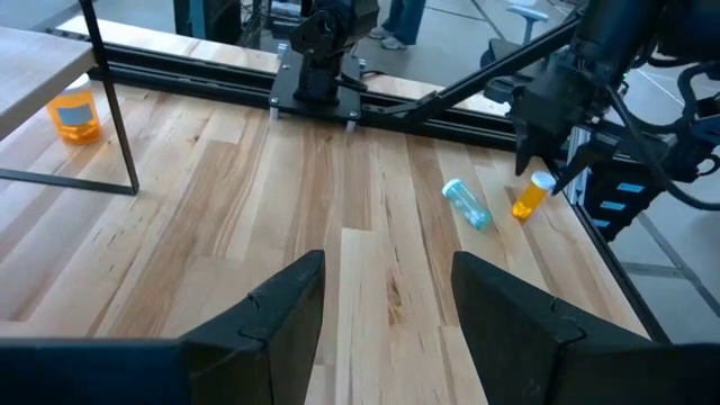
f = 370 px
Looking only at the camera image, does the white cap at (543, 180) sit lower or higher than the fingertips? higher
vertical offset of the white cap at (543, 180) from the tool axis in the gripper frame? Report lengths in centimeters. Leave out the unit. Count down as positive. 6.0
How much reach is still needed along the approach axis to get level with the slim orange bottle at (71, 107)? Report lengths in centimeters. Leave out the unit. 27.3
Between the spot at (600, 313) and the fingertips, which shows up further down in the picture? the spot at (600, 313)
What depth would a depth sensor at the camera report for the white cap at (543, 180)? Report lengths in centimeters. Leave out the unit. 41.7
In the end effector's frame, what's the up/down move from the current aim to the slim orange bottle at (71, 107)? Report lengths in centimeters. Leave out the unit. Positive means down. -2.5
